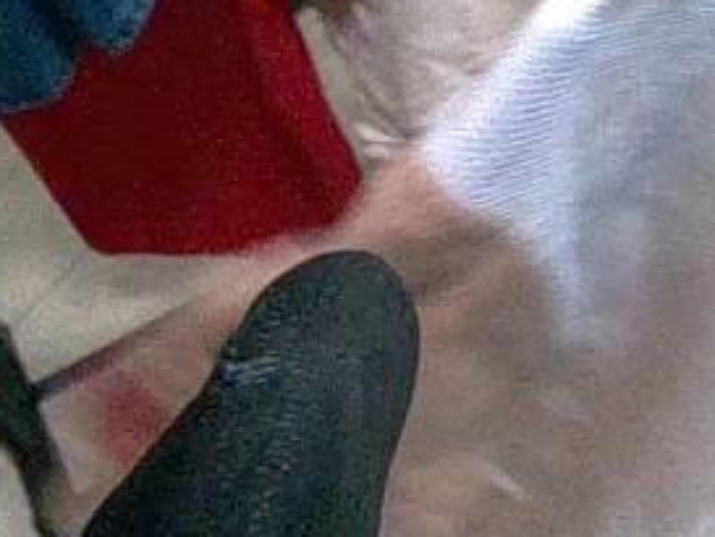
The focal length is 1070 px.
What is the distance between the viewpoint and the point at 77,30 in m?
0.629

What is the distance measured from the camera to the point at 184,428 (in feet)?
0.241

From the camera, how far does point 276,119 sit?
727 millimetres

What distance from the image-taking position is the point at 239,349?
0.081 metres

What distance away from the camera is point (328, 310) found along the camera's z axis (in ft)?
0.287

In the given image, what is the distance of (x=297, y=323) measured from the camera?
84mm

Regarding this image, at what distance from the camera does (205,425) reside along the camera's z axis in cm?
7.3

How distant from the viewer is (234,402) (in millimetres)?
74

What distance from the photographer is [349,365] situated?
3.23 inches
